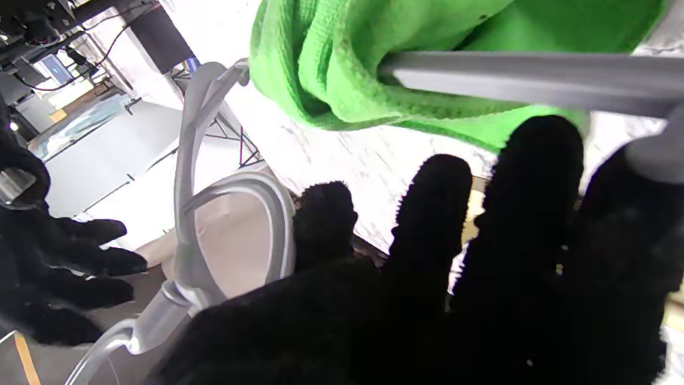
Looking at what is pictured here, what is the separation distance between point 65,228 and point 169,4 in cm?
64.7

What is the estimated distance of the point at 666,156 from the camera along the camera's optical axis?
7.7cm

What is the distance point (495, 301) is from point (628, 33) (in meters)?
0.139

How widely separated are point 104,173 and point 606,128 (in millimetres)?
4187

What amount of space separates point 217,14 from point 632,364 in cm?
63.3

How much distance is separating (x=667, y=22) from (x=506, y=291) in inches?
5.99

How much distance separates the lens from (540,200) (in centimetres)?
10.0

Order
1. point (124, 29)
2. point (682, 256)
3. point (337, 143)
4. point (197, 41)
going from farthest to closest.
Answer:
point (124, 29) → point (197, 41) → point (337, 143) → point (682, 256)

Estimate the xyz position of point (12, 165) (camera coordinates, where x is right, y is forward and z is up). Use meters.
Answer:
(-0.149, 0.185, 0.012)

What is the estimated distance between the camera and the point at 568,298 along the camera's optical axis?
0.089m

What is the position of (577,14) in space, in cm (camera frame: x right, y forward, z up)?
(9.9, 17.2, 7.4)

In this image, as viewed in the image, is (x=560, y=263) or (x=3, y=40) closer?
(x=560, y=263)

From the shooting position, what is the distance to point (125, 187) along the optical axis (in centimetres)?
383.4

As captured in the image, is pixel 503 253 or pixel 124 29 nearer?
pixel 503 253

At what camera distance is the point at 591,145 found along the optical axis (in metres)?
0.238

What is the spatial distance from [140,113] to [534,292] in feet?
13.128

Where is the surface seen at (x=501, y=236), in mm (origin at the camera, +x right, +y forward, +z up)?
(40, 102, -11)

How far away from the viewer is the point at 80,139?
3489 mm

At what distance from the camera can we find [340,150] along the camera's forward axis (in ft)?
1.842

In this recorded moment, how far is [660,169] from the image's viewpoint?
78 millimetres

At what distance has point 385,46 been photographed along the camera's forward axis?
13.6 cm

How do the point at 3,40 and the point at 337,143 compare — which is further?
the point at 337,143

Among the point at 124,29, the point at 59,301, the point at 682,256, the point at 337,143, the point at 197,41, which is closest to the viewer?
the point at 682,256
